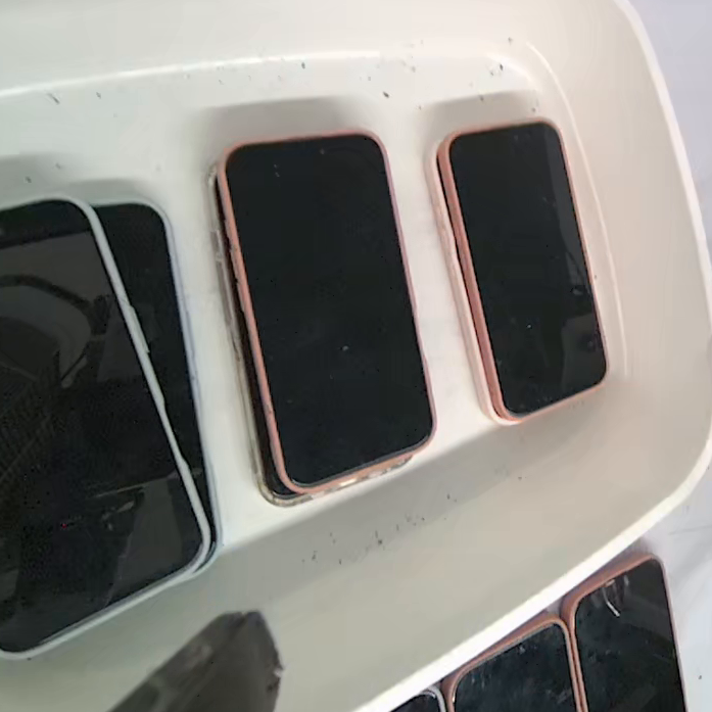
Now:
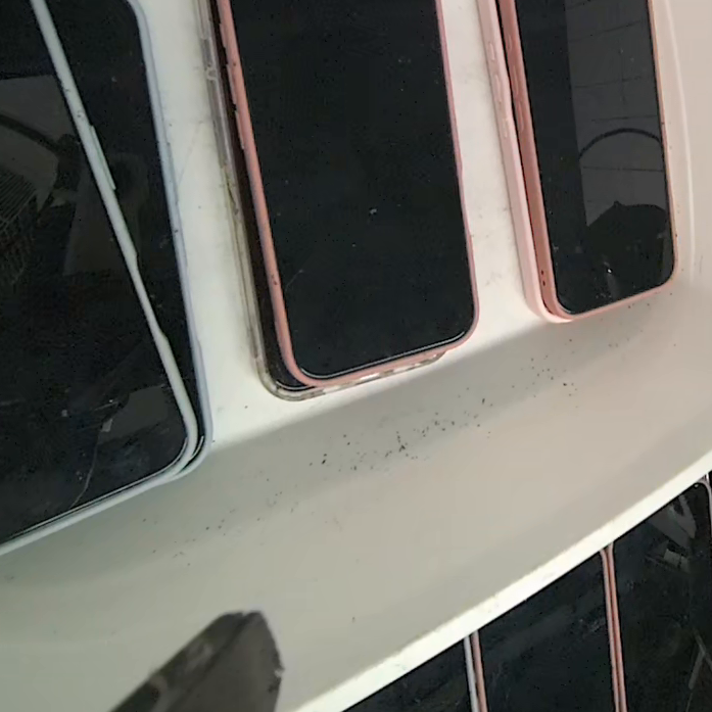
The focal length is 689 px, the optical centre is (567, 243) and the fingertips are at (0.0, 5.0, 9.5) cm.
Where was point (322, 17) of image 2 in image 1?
[302, 207]
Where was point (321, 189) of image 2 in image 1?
[304, 335]
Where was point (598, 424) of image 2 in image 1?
[547, 509]
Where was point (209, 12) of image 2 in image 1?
[217, 213]
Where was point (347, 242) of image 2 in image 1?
[325, 374]
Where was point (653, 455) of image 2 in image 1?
[590, 528]
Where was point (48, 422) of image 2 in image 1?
[97, 535]
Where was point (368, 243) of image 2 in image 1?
[341, 373]
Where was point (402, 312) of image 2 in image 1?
[372, 426]
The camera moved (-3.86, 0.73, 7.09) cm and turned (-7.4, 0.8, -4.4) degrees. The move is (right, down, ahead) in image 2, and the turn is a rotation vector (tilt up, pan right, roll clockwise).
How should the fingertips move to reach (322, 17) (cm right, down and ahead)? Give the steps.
Same point in image 1: (302, 207)
Lens distortion: small, but non-square pixels can throw off triangulation
Estimated depth ≈ 23.1 cm
Right of the camera ≈ -8.3 cm
Down from the camera ≈ -7.1 cm
Offset = (right, down, depth) − fingertips = (-8.3, -7.1, 23.1) − (0.0, 5.0, 9.5) = (-8.3, -12.1, 13.6) cm
Between the fingers? no
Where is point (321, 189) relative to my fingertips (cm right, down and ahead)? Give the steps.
Same point in image 1: (304, 335)
Lens distortion: small, but non-square pixels can throw off triangulation
Estimated depth ≈ 23.5 cm
Right of the camera = (x − centre x) × depth ÷ focal length = (321 − 567) × 23.5 ÷ 689 = -8.4 cm
Down from the camera = (y − centre y) × depth ÷ focal length = (189 − 243) × 23.5 ÷ 689 = -1.8 cm
Offset = (right, down, depth) − fingertips = (-8.4, -1.8, 23.5) − (0.0, 5.0, 9.5) = (-8.4, -6.8, 14.0) cm
Between the fingers? no
